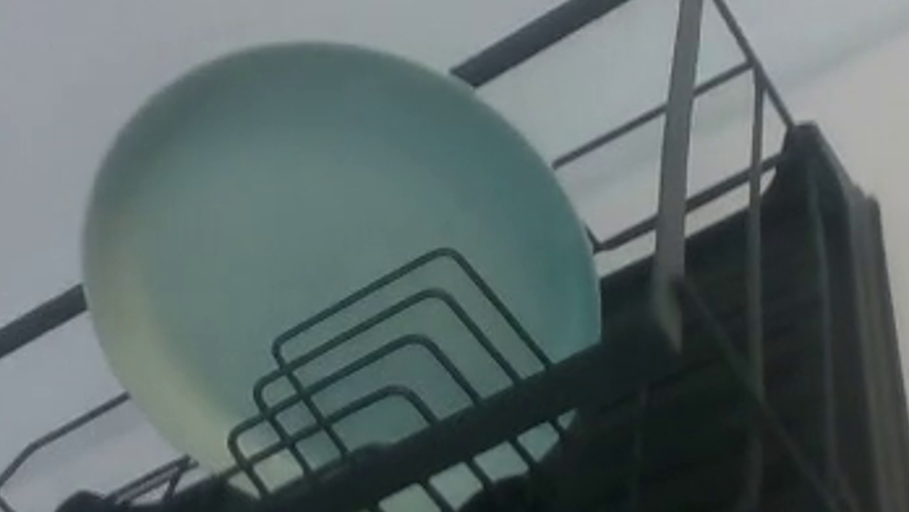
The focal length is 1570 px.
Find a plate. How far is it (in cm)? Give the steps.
Position in the image: (288, 176)
Endpoints: (105, 350), (523, 141)
Apparent size = sqrt((523 - 105)^2 + (350 - 141)^2) = 467 px
Actual size: about 17.2 cm
Distance = focal length * actual size / apparent size = 1570 * 17.2 / 467 = 57.8 cm
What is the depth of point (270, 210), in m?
0.561
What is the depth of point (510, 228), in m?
0.553
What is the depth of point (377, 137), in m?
0.545
